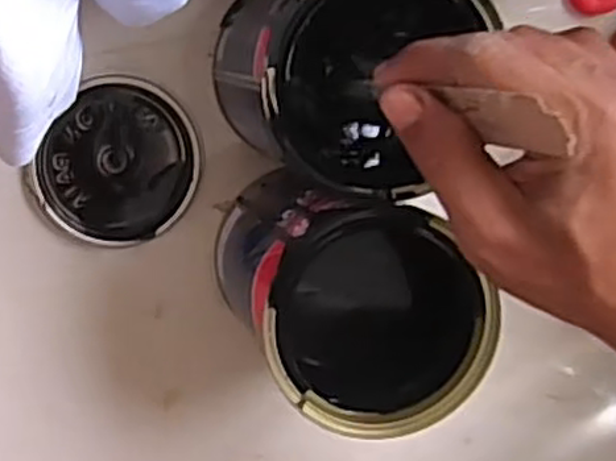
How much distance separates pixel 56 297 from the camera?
0.482 metres

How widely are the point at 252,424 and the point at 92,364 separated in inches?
4.19

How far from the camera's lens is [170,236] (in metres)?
0.493

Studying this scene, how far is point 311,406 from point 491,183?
15.1 centimetres

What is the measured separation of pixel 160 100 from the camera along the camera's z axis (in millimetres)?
476

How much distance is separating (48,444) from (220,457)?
107 millimetres

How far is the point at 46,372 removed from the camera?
0.493m

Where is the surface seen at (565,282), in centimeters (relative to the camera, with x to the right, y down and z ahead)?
(8.2, 1.6, 31.3)

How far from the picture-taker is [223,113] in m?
0.491

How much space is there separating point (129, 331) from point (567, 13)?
1.059 feet

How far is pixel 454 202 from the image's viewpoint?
1.036 feet

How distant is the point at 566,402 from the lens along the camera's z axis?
1.957 ft

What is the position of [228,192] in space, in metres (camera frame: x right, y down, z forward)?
(-0.048, -0.022, 0.499)

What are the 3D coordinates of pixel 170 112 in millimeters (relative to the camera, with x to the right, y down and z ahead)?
(-80, -68, 479)

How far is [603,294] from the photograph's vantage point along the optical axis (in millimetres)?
313

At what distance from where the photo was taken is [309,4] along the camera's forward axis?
36.8 cm

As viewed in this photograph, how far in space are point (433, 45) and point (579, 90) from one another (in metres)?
0.049
